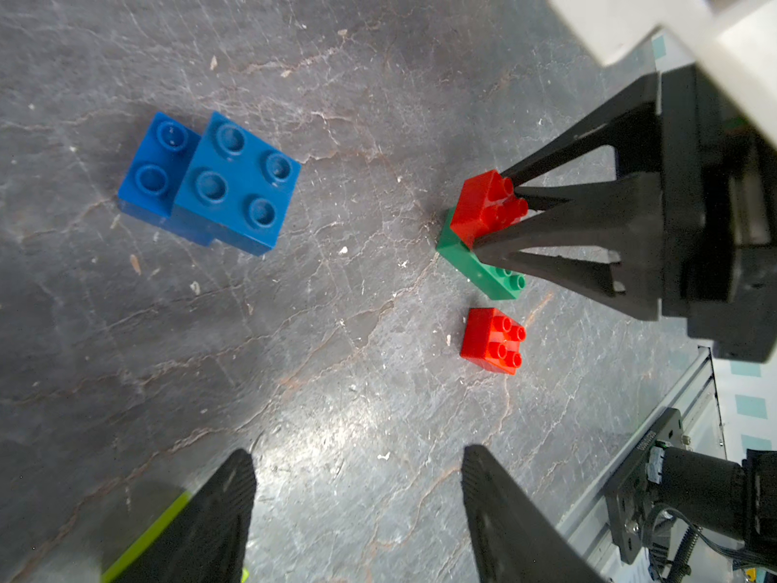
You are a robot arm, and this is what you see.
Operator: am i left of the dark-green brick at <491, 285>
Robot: yes
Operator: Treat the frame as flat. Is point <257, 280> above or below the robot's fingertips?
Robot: above
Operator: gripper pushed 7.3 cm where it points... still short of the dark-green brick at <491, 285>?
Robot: yes
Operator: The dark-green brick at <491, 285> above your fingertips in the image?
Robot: yes
